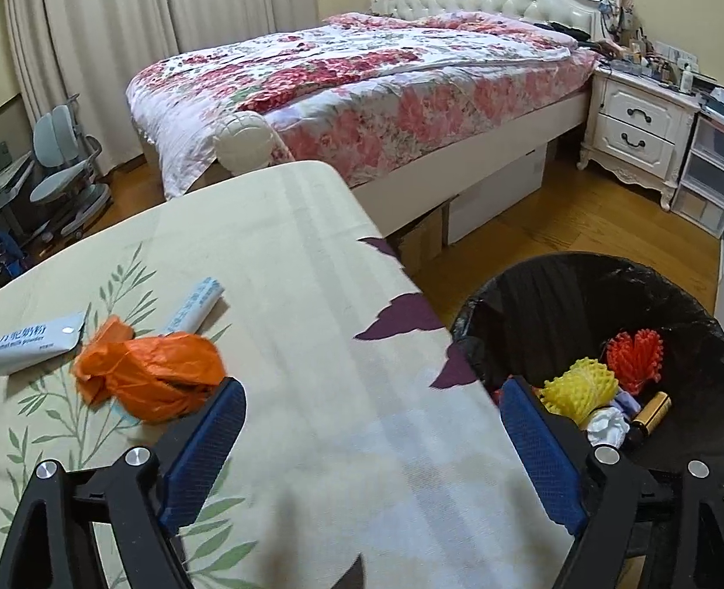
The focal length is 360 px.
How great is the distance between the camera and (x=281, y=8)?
2285 mm

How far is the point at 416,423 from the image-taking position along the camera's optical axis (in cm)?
14.6

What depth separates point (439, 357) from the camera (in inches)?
6.67

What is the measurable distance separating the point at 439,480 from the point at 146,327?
7.33 inches

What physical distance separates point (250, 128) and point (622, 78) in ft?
5.258

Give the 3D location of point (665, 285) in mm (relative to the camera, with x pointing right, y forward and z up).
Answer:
(293, 258, 7)

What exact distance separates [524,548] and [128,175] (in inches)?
117.34

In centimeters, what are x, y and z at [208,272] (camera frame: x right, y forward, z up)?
(-10.3, 22.6, 1.4)

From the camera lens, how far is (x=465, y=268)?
1.125m

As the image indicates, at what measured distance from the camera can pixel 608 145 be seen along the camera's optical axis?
1.323 meters

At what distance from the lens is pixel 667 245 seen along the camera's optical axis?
1085mm

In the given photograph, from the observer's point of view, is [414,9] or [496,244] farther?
[414,9]

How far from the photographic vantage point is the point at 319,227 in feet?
0.819

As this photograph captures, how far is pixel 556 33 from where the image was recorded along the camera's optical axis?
1126 millimetres

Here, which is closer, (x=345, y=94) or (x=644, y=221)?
(x=345, y=94)

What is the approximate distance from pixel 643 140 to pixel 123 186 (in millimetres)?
3136

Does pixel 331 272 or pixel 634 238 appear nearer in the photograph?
pixel 331 272
